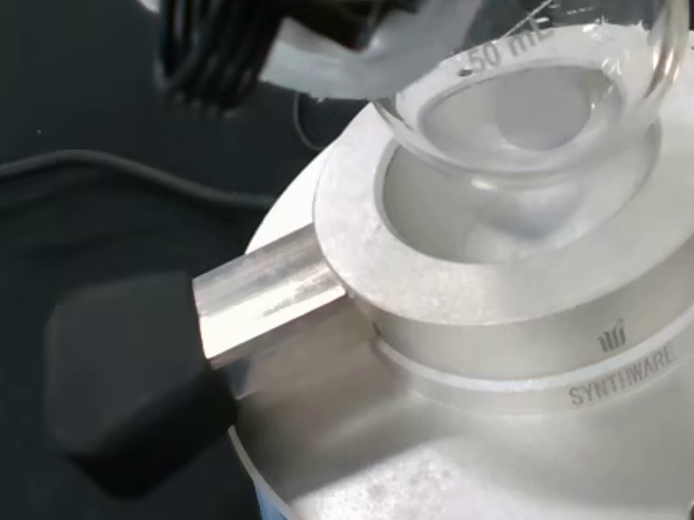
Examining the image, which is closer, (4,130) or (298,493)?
(298,493)

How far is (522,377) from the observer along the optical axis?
17.1cm

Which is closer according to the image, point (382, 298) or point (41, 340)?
point (382, 298)

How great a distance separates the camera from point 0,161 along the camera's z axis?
0.481 meters

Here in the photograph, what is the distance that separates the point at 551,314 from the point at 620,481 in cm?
3.1

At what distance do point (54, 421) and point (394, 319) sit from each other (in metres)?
0.065

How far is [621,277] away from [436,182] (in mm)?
45

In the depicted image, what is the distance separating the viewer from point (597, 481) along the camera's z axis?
0.164 meters

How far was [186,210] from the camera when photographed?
0.407 m

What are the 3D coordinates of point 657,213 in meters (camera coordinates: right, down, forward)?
(0.051, -0.008, 0.162)

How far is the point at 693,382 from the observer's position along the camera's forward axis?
0.170 metres

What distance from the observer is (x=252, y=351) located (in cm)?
18.2

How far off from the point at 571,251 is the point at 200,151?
290 mm

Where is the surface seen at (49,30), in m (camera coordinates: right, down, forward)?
(-0.163, -0.126, 0.557)

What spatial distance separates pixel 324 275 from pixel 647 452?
0.216 ft

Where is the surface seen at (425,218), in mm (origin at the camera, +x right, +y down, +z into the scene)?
(15, -8, 187)

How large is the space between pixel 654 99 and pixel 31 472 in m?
0.256

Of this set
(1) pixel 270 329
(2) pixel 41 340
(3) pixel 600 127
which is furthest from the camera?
(2) pixel 41 340

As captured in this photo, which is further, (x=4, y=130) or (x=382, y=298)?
(x=4, y=130)

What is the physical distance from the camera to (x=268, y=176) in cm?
40.6

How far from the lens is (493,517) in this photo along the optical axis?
0.547 ft

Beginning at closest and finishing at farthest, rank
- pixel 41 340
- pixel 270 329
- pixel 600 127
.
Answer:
pixel 600 127 → pixel 270 329 → pixel 41 340

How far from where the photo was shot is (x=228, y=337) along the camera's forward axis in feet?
0.604
